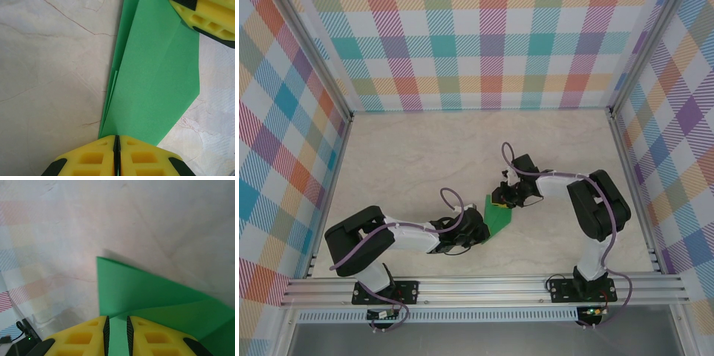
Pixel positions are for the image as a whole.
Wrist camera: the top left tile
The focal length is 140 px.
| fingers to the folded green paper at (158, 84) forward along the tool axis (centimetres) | 3.4 |
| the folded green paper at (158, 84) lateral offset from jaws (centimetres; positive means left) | -3.2 |
